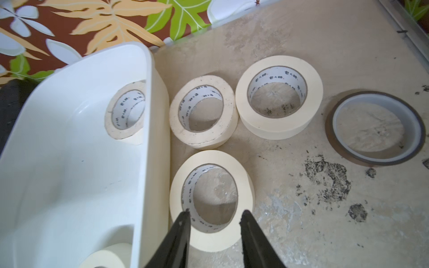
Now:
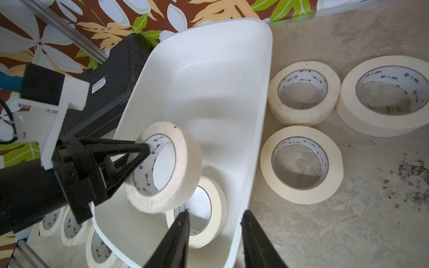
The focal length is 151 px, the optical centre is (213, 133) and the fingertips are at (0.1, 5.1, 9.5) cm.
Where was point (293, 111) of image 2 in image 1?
[195, 135]
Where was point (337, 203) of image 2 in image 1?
[262, 228]
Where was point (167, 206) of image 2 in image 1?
out of view
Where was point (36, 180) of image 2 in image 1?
out of view
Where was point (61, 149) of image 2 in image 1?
out of view
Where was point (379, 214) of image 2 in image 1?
[300, 227]
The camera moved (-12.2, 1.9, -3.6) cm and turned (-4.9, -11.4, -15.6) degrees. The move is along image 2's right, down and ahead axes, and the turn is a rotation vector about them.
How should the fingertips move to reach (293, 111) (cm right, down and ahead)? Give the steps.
Match in image 1: (195, 135)
Lens distortion: small
With the camera's turn undone = (195, 135) rotated by (4.9, 11.4, 15.6) degrees = (227, 121)
Disparity in x = 227 - 293 = -66 px
Pixels from centre = 227 - 213 = 14 px
Depth = (focal length × move right - pixels from centre × move ahead) / disparity = (151 × (-12.2) - 14 × (-3.6)) / (-66) = (-1842.2 - (-50.4)) / (-66) = -1791.8 / (-66) = 27.1 cm
Right of the camera ≈ 14.4 cm
Down from the camera ≈ -3.7 cm
Offset = (right, down, depth) - fingertips = (14.4, -3.7, 27.1) - (0.1, 5.1, 9.5) = (14.3, -8.8, 17.6) cm
Between the fingers? no
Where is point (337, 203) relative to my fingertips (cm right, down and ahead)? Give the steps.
Match in image 1: (262, 228)
Lens distortion: small
With the camera's turn undone = (262, 228) rotated by (4.9, 11.4, 15.6) degrees = (267, 230)
Disparity in x = 267 - 337 = -70 px
Pixels from centre = 267 - 213 = 54 px
Depth = (focal length × move right - pixels from centre × move ahead) / disparity = (151 × (-12.2) - 54 × (-3.6)) / (-70) = (-1842.2 - (-194.4)) / (-70) = -1647.8 / (-70) = 23.5 cm
Right of the camera ≈ 19.4 cm
Down from the camera ≈ 10.2 cm
Offset = (right, down, depth) - fingertips = (19.4, 10.2, 23.5) - (0.1, 5.1, 9.5) = (19.3, 5.1, 14.0) cm
Between the fingers? no
